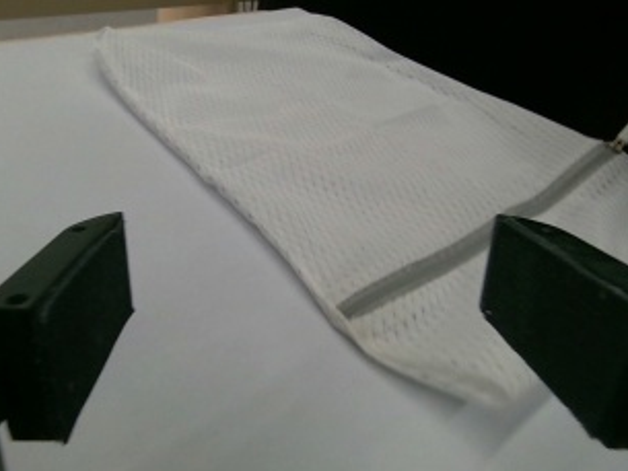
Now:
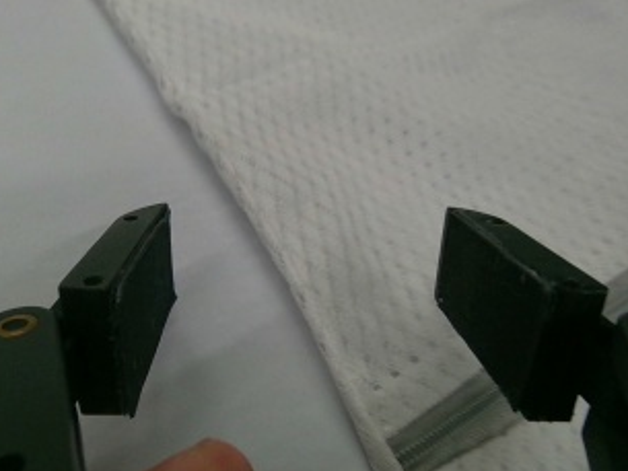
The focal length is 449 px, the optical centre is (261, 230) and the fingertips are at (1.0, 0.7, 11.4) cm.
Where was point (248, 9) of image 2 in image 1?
[238, 130]
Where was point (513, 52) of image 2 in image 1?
[392, 142]
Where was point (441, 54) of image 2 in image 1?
[350, 145]
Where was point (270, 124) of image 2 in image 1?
[259, 184]
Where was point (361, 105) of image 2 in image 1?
[306, 172]
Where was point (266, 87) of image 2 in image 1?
[254, 166]
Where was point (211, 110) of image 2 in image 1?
[227, 178]
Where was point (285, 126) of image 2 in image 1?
[267, 185]
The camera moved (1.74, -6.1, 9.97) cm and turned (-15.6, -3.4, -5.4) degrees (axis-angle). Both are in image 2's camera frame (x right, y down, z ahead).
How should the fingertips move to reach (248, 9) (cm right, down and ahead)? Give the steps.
Match in image 1: (238, 130)
Lens distortion: small
Corrected for the turn = (238, 130) rotated by (15.6, 3.4, 5.4) degrees = (280, -11)
Shift in x = 280 - 248 = 32 px
Pixels from centre = 280 - 261 = 19 px
Depth = (focal length * move right - pixels from centre * move ahead) / shift = (449 * 1.74 - 19 * 9.97) / 32 = (781.26 - 189.43) / 32 = 591.83 / 32 = 18.5 cm
Right of the camera = (x - centre x) * depth / focal length = (248 - 261) * 18.5 / 449 = -0.5 cm
Down from the camera = (y - centre y) * depth / focal length = (9 - 230) * 18.5 / 449 = -9.1 cm
From the fingertips = (right, down, depth) - fingertips = (-0.5, -9.1, 18.5) - (1.0, 0.7, 11.4) = (-1.5, -9.8, 7.1) cm
Between the fingers? no
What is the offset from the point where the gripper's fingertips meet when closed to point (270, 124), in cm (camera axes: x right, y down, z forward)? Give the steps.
Match in image 1: (259, 184)
Lens distortion: small
Corrected for the turn = (259, 184) rotated by (15.6, 3.4, 5.4) degrees = (297, 55)
Shift in y = 55 - 124 = -69 px
Pixels from centre = 55 - 230 = -175 px
Depth = (focal length * move down - pixels from centre * move ahead) / shift = (449 * (-6.1) - (-175) * 9.97) / (-69) = (-2738.9 - (-1744.75)) / (-69) = -994.15 / (-69) = 14.4 cm
Right of the camera = (x - centre x) * depth / focal length = (270 - 261) * 14.4 / 449 = 0.3 cm
Down from the camera = (y - centre y) * depth / focal length = (124 - 230) * 14.4 / 449 = -3.4 cm
From the fingertips = (right, down, depth) - fingertips = (0.3, -3.4, 14.4) - (1.0, 0.7, 11.4) = (-0.7, -4.1, 3.0) cm
Between the fingers? no
